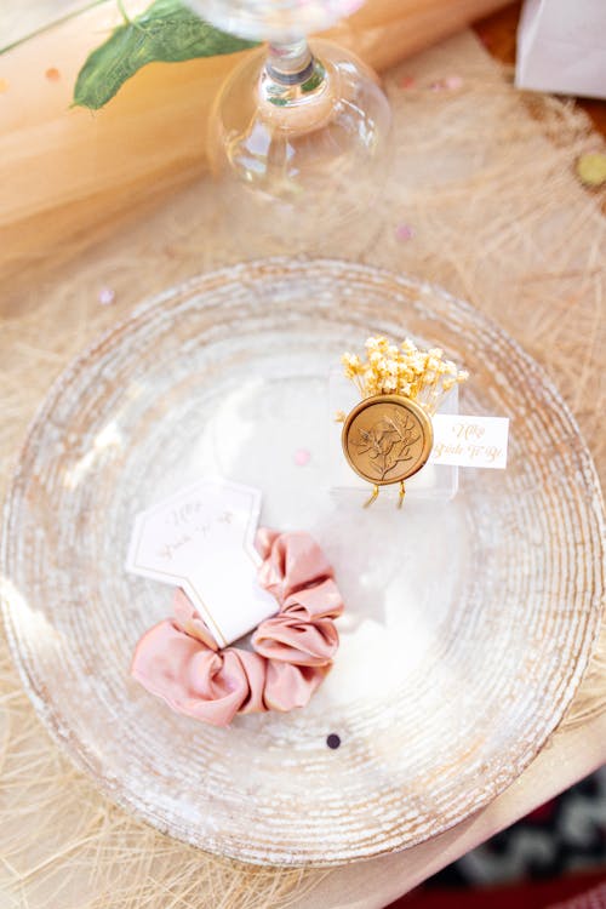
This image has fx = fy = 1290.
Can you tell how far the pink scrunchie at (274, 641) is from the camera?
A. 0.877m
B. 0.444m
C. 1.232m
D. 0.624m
D. 0.624m

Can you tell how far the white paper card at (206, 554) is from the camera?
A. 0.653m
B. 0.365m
A. 0.653m

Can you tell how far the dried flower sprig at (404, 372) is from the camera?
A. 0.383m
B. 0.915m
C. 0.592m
C. 0.592m

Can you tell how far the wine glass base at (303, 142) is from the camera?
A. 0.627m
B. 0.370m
A. 0.627m

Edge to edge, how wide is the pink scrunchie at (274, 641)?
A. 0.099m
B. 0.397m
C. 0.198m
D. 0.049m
A. 0.099m

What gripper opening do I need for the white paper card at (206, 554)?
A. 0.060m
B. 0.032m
A. 0.060m

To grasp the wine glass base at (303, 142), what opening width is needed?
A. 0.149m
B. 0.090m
B. 0.090m

